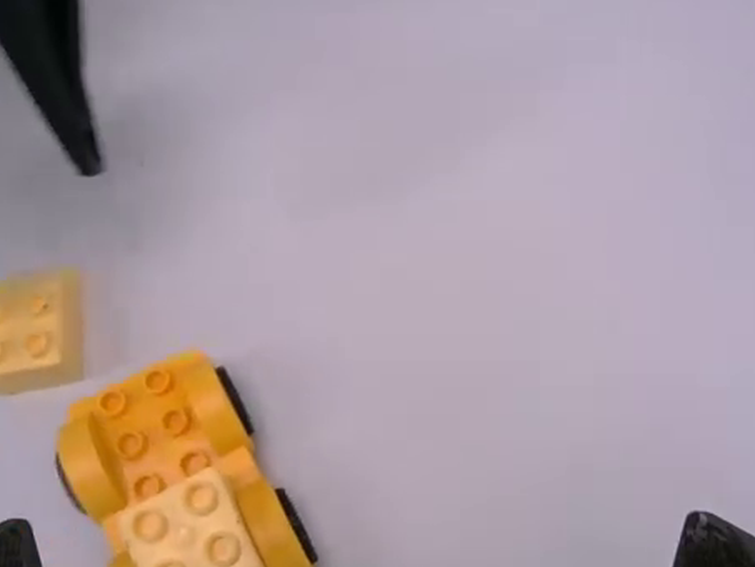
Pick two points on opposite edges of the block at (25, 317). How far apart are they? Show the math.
True size: about 4.3 cm
Edge pixels: (23, 275), (29, 389)
Size in pixels = sqrt((29 - 23)^2 + (389 - 275)^2) = 114 px
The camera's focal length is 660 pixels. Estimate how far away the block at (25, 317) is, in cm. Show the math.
Depth = focal length * true size / size in pixels = 660 * 4.3 / 114 = 24.9 cm
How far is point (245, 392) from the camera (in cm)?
24.4
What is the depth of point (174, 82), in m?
0.311
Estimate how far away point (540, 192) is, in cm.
28.2
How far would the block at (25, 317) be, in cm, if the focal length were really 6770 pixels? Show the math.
Depth = focal length * true size / size in pixels = 6770 * 4.3 / 114 = 255.4 cm
